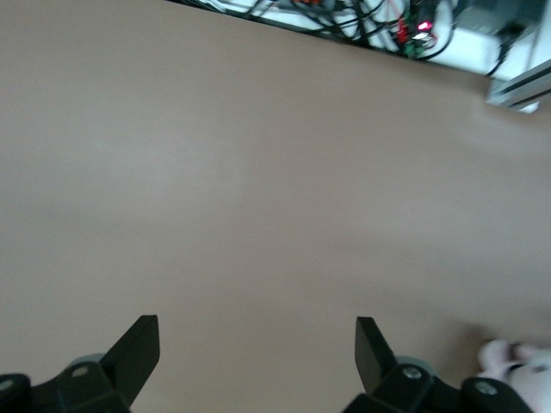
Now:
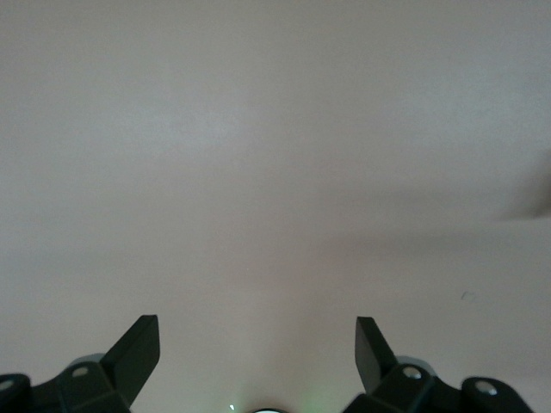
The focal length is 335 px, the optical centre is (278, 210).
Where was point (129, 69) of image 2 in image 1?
[63, 128]
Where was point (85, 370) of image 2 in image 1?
on the gripper
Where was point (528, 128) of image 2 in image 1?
[439, 292]
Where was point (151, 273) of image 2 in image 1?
[19, 340]
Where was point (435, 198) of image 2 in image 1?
[337, 338]
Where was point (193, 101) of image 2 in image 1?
[118, 176]
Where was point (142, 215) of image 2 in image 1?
[30, 276]
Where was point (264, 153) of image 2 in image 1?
[175, 248]
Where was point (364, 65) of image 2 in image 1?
[295, 190]
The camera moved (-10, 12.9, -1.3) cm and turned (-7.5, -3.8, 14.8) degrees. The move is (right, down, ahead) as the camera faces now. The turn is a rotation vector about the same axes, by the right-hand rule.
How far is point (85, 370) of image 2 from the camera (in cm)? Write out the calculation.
Same point in image 1: it moves with the camera, so can't triangulate
Depth by eye ≈ 10.6 cm
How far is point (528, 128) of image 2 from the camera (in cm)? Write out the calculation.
Same point in image 1: (439, 292)
Lens distortion: small
With the camera's turn undone = (439, 292) rotated by (7.5, 3.8, -14.8) degrees = (475, 202)
Disparity in y = 202 − 128 = 74 px
Pixels from centre = 202 − 210 = -8 px
Depth = (focal length × move down − pixels from centre × move ahead) ÷ disparity = (335 × 12.9 − (-8) × (-1.3)) ÷ 74 = (4321.5 − 10.4) ÷ 74 = 4311.1 ÷ 74 = 58.3 cm
